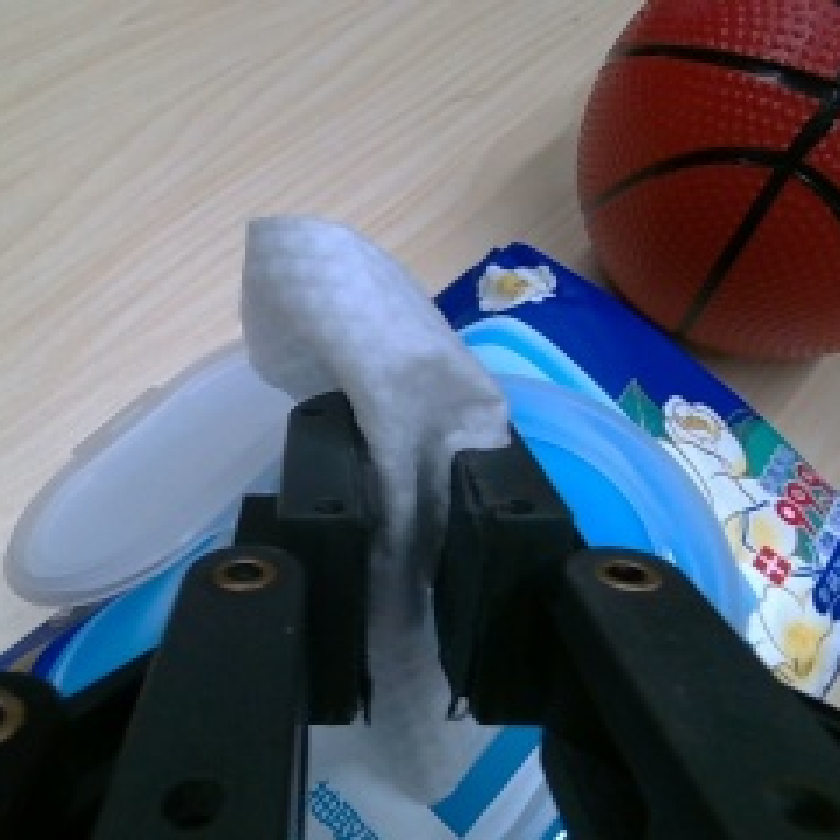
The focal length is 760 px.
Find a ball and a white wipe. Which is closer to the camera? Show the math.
Ball: pixel (827, 141), depth ≈ 18.1 cm
White wipe: pixel (348, 330), depth ≈ 9.6 cm
Depths: 9.6 < 18.1
Closer to the camera: white wipe
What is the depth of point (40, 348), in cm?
23.9
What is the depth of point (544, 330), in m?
0.158
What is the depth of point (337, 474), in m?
0.084
